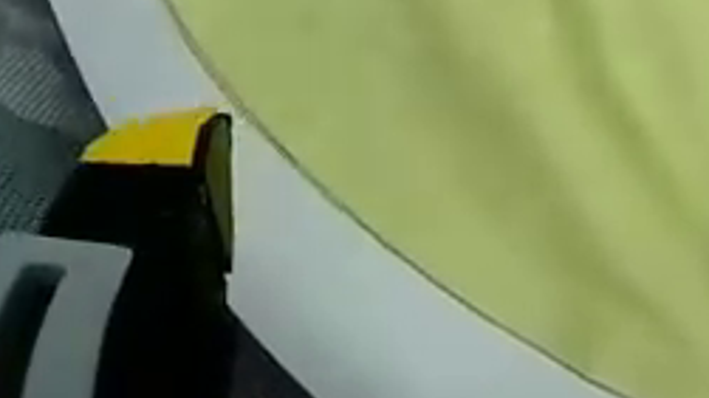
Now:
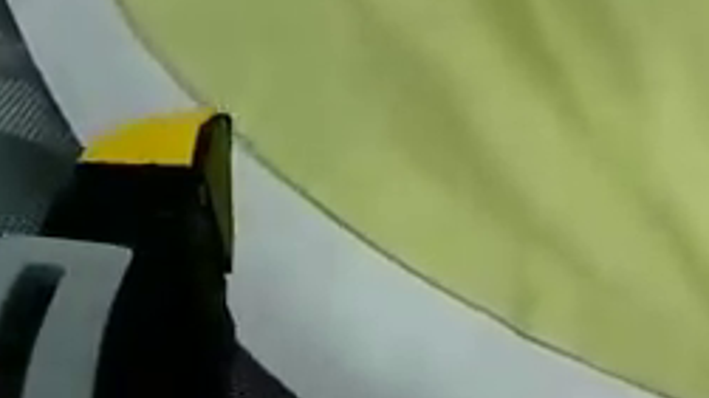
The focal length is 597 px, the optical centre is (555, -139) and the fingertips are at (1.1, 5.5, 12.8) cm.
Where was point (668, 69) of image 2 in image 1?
out of view
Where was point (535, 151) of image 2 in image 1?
[595, 192]
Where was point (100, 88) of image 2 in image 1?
[136, 90]
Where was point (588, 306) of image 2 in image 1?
[636, 345]
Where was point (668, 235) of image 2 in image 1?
out of view
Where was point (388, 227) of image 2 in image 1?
[442, 259]
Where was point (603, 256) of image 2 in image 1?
[655, 297]
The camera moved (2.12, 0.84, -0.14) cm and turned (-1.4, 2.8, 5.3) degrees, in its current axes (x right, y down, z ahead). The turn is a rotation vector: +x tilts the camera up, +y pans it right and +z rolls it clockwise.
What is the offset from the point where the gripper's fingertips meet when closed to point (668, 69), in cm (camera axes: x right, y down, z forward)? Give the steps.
Same point in image 1: out of view, so can't triangulate
Estimated depth ≈ 19.2 cm
Right of the camera ≈ 3.8 cm
Down from the camera ≈ 7.1 cm
Offset = (right, down, depth) - fingertips = (3.8, 7.1, 19.2) - (1.1, 5.5, 12.8) = (2.7, 1.6, 6.4) cm
Between the fingers? no
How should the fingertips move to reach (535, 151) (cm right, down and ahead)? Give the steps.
Same point in image 1: (595, 192)
Lens distortion: too large to triangulate
Estimated depth ≈ 17.6 cm
Right of the camera ≈ -0.7 cm
Down from the camera ≈ 9.3 cm
Offset = (right, down, depth) - fingertips = (-0.7, 9.3, 17.6) - (1.1, 5.5, 12.8) = (-1.8, 3.8, 4.8) cm
Between the fingers? no
